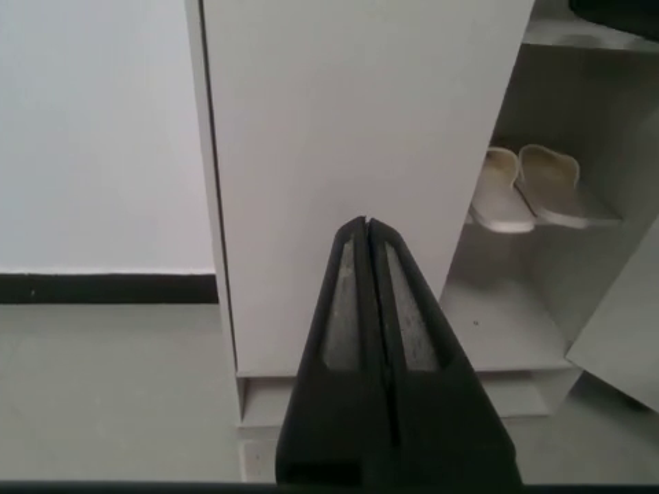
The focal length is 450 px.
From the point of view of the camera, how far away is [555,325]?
0.627m

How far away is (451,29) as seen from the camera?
300 millimetres

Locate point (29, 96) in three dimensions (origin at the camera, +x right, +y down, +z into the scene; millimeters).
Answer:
(-361, -181, 543)

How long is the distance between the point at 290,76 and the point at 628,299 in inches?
17.15

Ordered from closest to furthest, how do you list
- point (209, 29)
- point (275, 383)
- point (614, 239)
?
point (209, 29) → point (614, 239) → point (275, 383)

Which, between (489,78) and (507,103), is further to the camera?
(507,103)

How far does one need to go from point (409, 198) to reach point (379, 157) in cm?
5.0

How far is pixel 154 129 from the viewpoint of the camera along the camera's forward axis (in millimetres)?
578

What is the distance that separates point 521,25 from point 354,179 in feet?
0.511

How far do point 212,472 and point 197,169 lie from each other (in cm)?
39.3

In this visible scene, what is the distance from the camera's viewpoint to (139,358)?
2.206ft

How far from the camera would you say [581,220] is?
1.544 feet

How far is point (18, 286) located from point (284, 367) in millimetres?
484

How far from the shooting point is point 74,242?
0.674 meters

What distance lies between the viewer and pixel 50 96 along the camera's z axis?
21.45 inches

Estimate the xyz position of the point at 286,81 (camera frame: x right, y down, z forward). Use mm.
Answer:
(-30, -113, 308)

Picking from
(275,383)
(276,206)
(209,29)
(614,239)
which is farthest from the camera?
(275,383)

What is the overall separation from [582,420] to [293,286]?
20.43 inches

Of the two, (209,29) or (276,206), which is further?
(276,206)

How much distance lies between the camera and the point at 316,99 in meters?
0.319

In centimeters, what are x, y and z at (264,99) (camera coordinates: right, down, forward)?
(-4.5, -10.3, 31.5)

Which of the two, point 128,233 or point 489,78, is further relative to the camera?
point 128,233

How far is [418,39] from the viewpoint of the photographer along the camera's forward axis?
0.301 m
